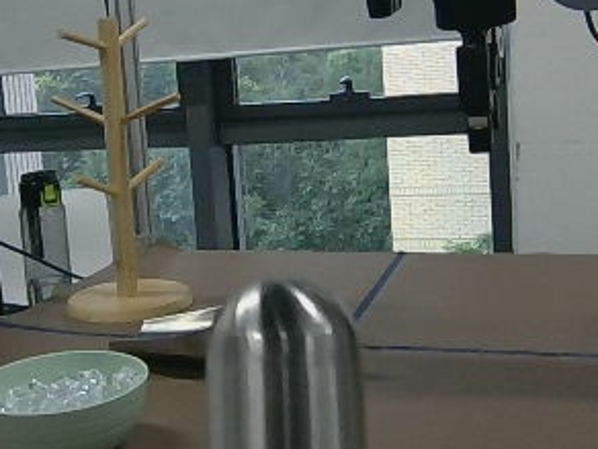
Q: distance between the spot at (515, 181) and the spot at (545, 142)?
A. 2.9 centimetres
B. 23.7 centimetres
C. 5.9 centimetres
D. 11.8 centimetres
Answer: D
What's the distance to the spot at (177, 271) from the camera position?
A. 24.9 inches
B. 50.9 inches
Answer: B
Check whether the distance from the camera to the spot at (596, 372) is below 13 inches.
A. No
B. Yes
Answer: A
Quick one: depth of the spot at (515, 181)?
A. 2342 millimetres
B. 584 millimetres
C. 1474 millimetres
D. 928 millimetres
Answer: A
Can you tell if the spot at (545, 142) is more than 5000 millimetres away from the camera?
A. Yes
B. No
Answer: B
